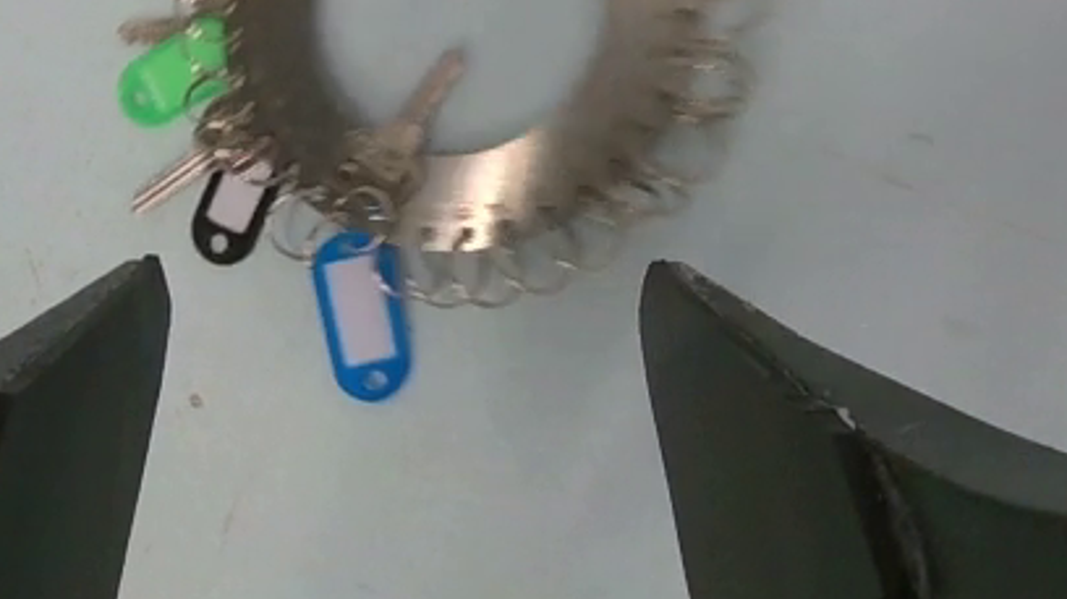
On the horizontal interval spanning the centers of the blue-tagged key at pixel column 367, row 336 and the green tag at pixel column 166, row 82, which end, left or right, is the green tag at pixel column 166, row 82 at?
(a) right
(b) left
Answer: (b) left
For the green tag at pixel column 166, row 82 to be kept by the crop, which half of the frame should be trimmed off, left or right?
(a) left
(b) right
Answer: (b) right
